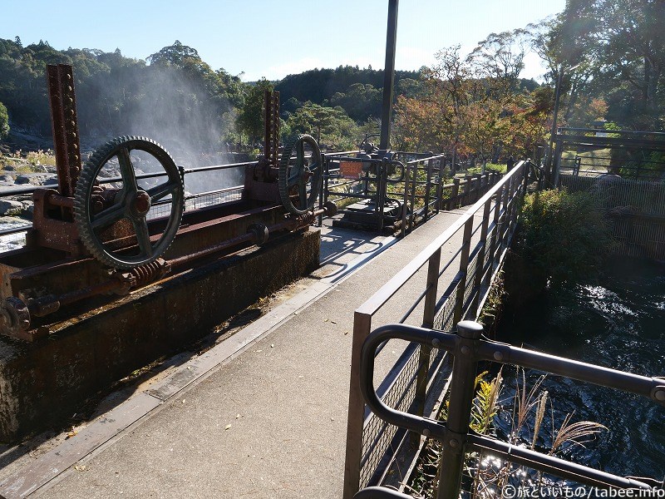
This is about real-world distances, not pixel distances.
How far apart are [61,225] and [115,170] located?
173 feet

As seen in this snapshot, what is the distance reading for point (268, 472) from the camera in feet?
10.0

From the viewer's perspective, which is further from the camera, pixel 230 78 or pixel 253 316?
pixel 230 78

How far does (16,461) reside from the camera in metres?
3.07

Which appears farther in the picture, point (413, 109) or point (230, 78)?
point (230, 78)

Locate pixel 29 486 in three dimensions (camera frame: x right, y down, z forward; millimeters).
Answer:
(-1665, 1304, 2863)

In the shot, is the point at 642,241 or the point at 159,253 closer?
the point at 159,253

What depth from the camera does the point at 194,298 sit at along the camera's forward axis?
4777mm

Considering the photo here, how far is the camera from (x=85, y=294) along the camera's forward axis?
365 centimetres

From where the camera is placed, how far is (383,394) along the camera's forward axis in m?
2.29

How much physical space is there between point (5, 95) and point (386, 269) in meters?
74.9

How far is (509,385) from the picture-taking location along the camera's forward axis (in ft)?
25.5

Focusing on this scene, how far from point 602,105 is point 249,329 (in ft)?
135

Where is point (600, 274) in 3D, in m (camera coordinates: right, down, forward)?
(6.27, 0.57, 12.20)

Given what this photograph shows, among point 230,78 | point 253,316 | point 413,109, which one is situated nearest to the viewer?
point 253,316

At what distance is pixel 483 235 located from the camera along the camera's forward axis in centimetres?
484

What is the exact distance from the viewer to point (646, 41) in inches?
957

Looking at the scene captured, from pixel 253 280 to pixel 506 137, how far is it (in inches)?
895

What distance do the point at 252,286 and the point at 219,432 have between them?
7.81ft

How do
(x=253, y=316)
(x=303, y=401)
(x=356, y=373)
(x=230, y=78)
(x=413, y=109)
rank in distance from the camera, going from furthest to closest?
(x=230, y=78) > (x=413, y=109) > (x=253, y=316) > (x=303, y=401) > (x=356, y=373)

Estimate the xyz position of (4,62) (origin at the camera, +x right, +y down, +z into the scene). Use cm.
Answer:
(-4129, -2350, 6562)

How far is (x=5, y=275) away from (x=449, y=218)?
9.21 metres

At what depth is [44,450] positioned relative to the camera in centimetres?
318
